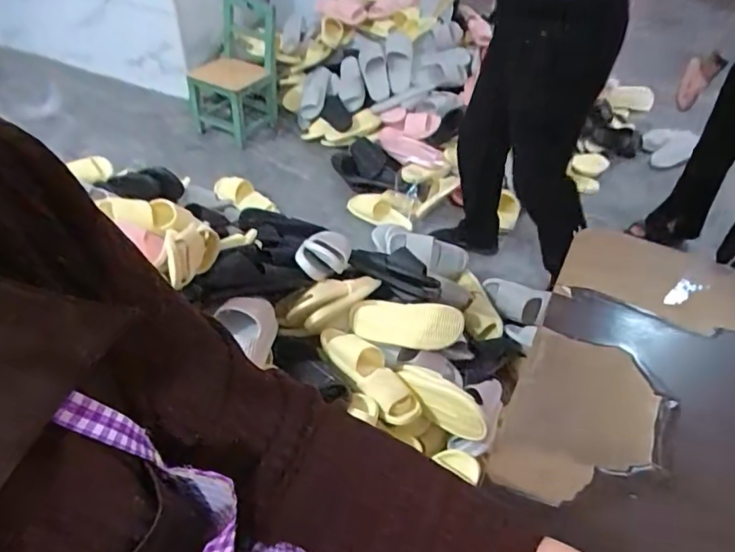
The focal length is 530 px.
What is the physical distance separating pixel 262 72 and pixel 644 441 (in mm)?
2117

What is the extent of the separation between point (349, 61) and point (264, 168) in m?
0.607

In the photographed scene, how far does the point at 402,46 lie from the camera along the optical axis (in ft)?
7.348

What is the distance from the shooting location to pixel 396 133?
6.999 feet

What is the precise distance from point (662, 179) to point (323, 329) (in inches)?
70.29

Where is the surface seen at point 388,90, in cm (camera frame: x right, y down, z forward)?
(8.8, -76.2, 216.6)

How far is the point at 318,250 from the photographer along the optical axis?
1240 mm

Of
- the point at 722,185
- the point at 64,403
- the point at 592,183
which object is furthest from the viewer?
the point at 592,183

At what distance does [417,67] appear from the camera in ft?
7.561

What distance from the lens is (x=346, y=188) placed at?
203.8 centimetres

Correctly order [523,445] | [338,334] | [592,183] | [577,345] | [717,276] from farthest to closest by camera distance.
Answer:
[592,183], [338,334], [717,276], [577,345], [523,445]

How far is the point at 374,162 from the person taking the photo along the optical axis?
198.6 centimetres

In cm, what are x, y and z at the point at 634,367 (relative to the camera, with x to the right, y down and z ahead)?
(25.2, 8.6, 49.6)

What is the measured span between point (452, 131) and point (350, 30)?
2.516ft

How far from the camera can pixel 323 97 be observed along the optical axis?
2300mm

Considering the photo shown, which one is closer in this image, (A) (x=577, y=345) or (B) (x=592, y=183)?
(A) (x=577, y=345)

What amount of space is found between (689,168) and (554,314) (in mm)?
1794

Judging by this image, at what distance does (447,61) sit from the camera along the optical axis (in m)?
2.284

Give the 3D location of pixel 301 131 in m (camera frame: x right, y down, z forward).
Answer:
(-0.289, -0.637, 2.316)

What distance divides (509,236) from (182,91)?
5.423ft

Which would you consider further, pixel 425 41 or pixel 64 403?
pixel 425 41

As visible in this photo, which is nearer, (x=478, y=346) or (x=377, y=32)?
(x=478, y=346)

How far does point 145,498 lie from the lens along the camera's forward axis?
0.225m
